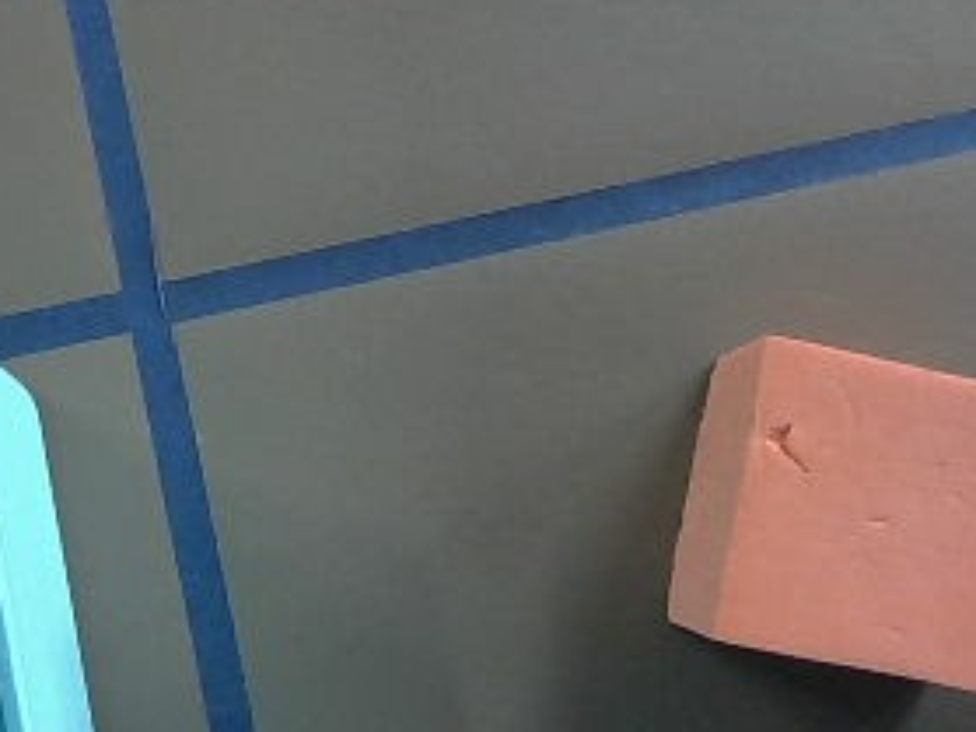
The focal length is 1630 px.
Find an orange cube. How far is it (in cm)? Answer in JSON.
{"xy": [872, 509], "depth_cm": 31.8}
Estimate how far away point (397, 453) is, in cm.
37.7
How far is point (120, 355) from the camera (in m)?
0.38
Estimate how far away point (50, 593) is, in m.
0.34
